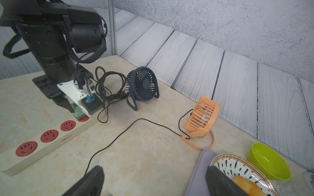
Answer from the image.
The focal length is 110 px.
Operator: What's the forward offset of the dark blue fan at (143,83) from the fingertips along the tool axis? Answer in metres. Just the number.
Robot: 0.348
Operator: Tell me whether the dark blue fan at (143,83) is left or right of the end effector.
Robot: left
